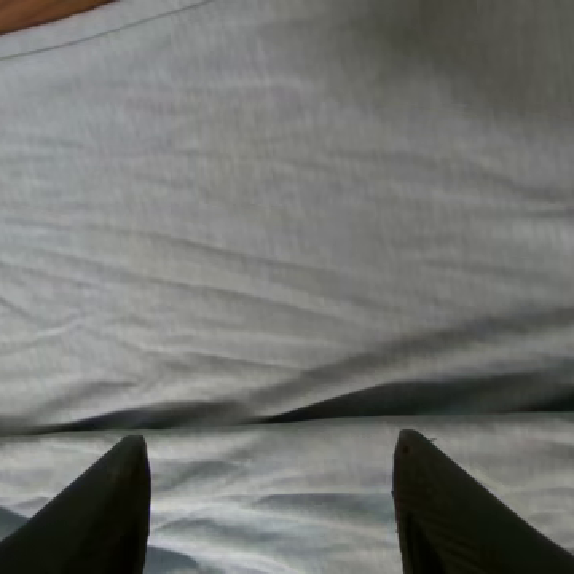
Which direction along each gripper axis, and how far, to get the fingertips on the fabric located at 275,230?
I'd say 0.1 inches to the right, 0.2 inches up and 4.8 inches forward.

